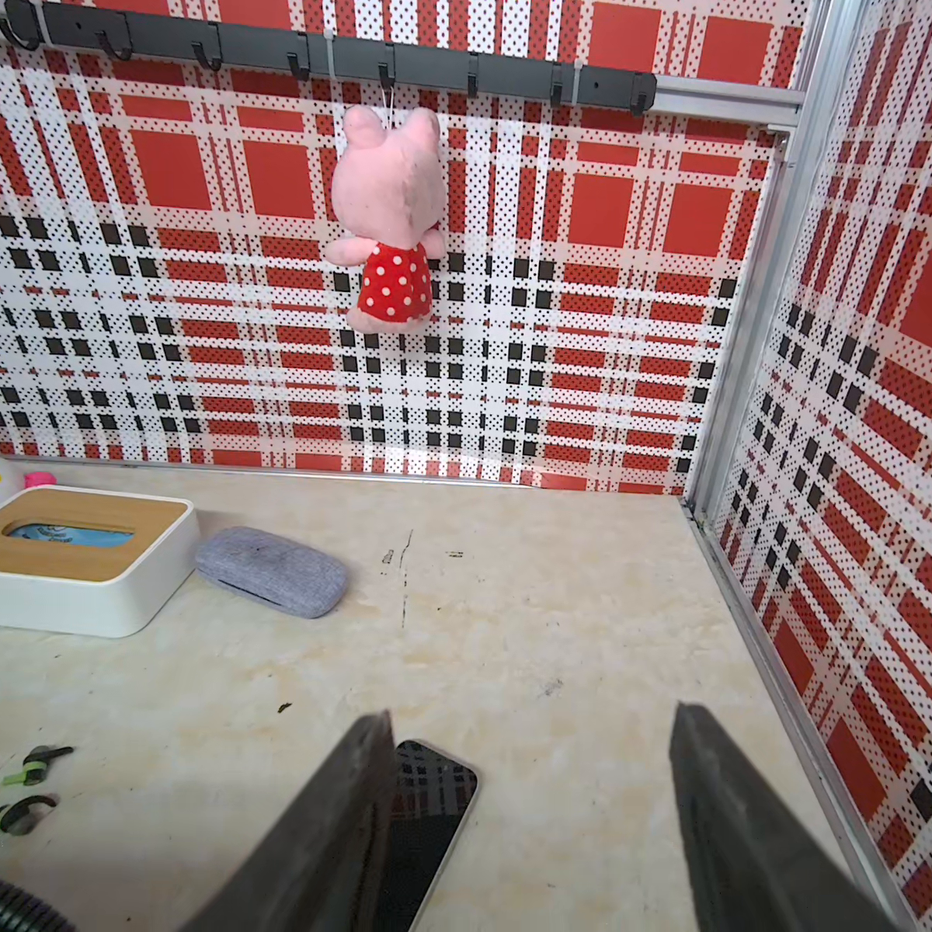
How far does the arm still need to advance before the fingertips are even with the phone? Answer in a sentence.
Moving straight along its axis, the tool tip reaches the level of the phone after 181 millimeters.
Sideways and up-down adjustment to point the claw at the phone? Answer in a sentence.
Aiming the tool tip at the phone without moving forward requires 69 millimeters left and 282 millimeters down.
